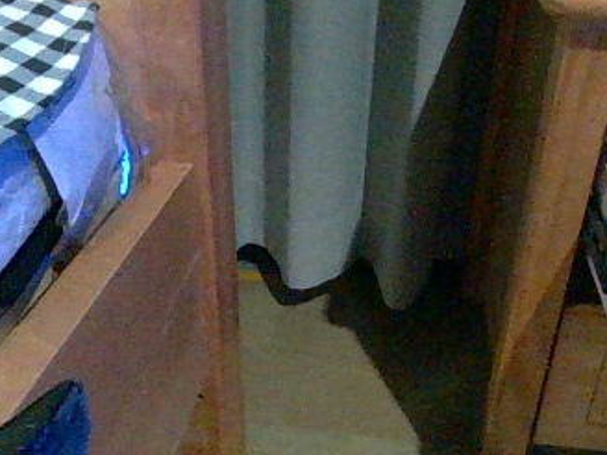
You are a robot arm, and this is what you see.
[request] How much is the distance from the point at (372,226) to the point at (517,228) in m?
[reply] About 0.404 m, straight-line.
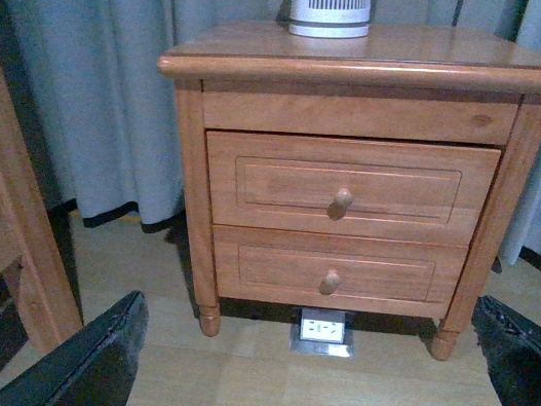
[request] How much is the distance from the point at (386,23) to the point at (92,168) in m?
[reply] About 0.685 m, straight-line.
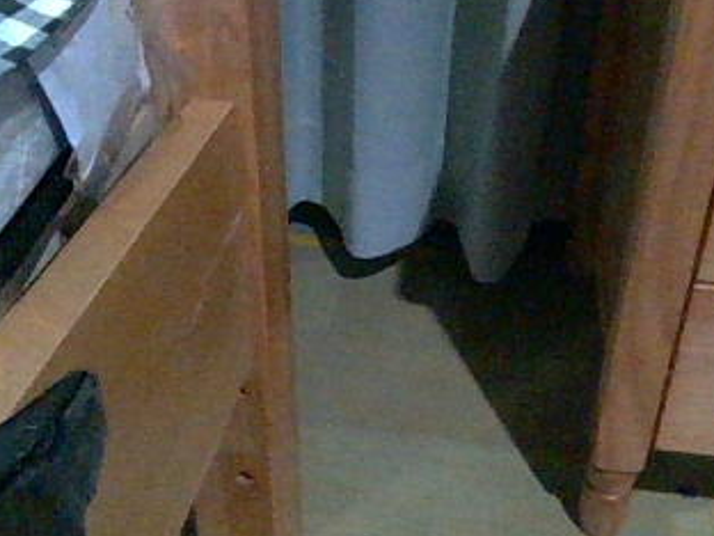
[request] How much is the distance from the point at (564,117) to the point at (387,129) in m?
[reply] About 0.169 m, straight-line.
